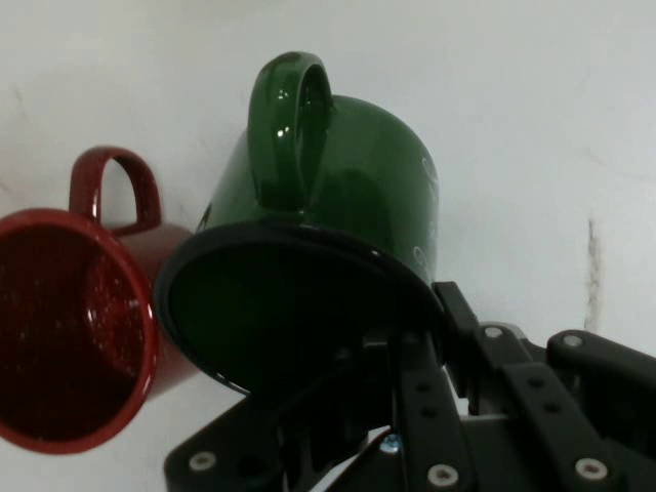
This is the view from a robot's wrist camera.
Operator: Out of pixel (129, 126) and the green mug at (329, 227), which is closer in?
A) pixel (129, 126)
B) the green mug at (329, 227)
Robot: B)
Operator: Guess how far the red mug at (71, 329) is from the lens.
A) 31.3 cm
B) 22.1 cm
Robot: A)
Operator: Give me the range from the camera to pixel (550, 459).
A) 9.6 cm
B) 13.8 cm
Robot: A)
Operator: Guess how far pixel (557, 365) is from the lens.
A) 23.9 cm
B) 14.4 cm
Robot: B)
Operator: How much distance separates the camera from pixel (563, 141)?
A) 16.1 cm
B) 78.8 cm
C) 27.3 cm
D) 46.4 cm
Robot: C)
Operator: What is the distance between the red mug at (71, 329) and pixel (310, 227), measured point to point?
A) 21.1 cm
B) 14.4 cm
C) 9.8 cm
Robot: A)
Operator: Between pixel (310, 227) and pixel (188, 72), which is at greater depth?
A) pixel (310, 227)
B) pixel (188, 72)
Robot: B)
